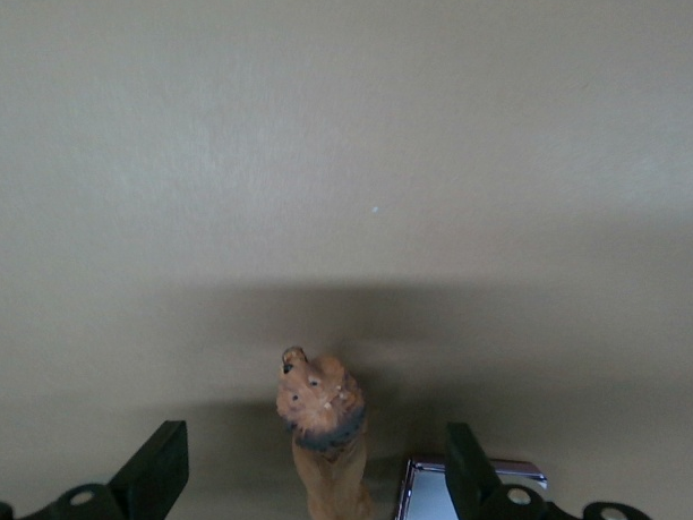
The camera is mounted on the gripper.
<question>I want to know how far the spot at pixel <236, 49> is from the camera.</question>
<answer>approx. 8.1 inches</answer>
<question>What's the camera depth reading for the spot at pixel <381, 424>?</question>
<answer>approx. 8.9 inches</answer>
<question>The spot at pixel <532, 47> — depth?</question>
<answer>approx. 8.7 inches</answer>
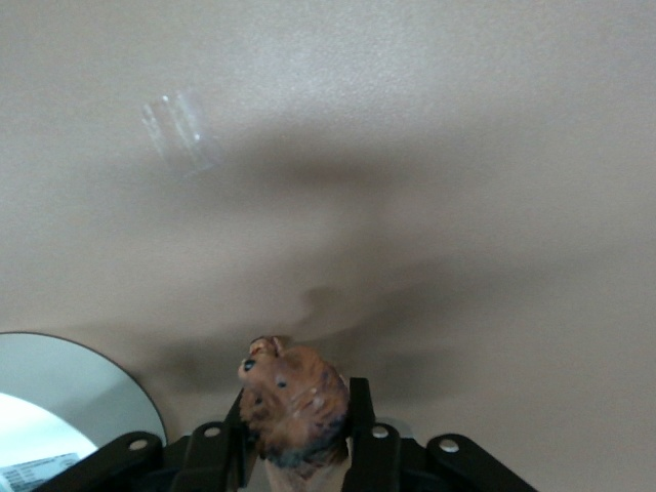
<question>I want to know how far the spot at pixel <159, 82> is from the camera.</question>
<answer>approx. 5.6 inches</answer>
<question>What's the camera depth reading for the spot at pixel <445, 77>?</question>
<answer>approx. 5.7 inches</answer>
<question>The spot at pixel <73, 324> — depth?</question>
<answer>approx. 6.8 inches</answer>
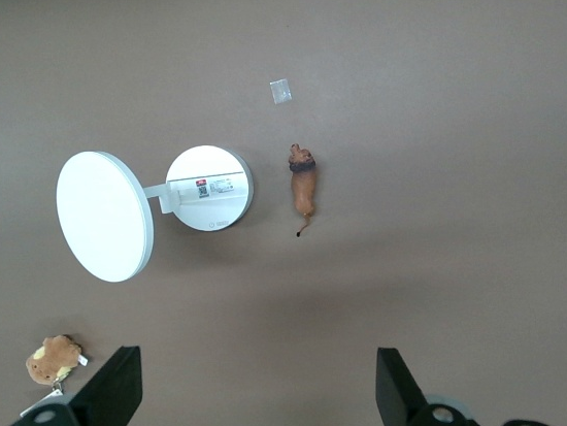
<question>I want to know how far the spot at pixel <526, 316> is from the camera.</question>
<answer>approx. 21.8 inches</answer>
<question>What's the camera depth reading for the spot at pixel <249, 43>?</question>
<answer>approx. 21.5 inches</answer>
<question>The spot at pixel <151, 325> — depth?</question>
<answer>approx. 24.3 inches</answer>
